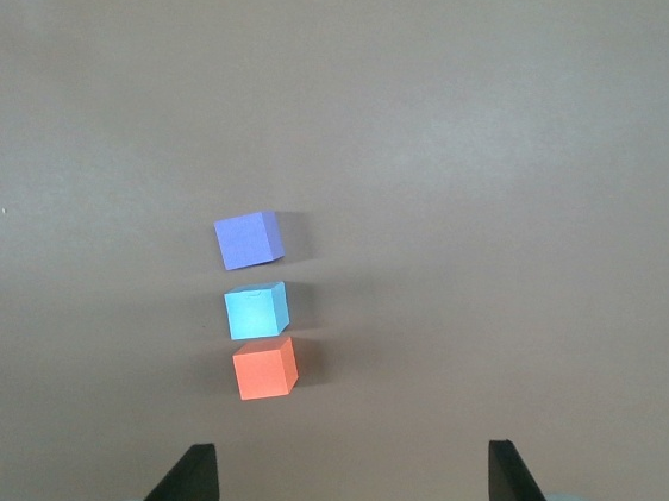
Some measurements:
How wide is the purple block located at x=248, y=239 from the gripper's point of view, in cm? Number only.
7.5

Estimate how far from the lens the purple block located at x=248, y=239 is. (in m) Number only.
0.552

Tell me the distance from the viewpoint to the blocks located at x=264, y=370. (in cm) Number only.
58.9

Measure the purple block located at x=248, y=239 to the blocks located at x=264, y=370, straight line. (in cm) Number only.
16.9

